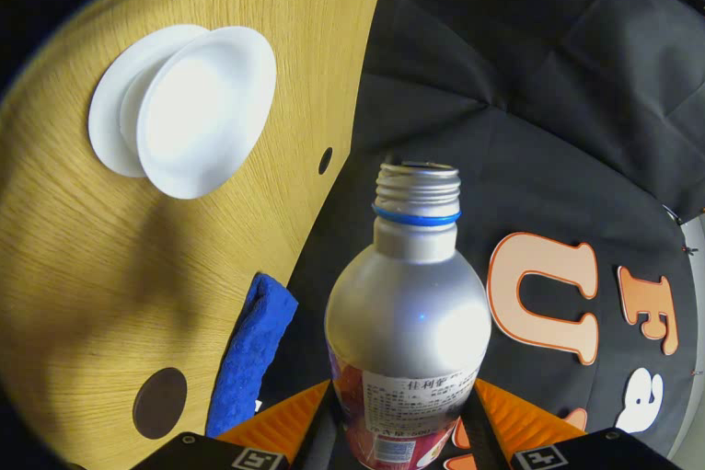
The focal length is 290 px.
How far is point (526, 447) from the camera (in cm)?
7.0
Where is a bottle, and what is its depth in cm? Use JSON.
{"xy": [408, 318], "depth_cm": 8.1}
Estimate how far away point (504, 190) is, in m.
0.634
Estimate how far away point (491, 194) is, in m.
0.622
